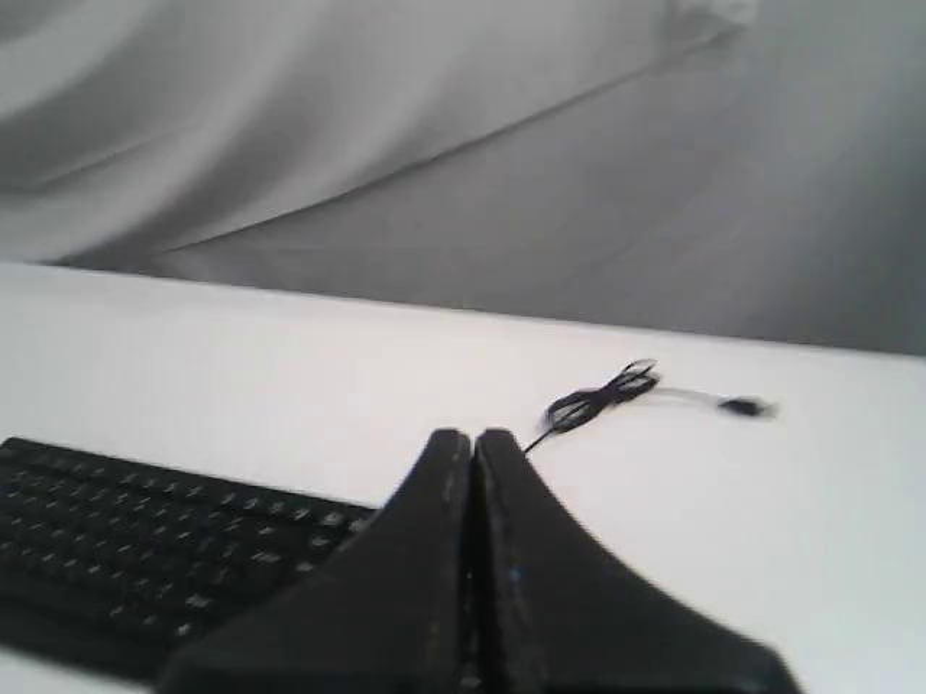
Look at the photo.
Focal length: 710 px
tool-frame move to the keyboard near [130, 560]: left by 20.8 centimetres / down by 22.9 centimetres / forward by 27.5 centimetres
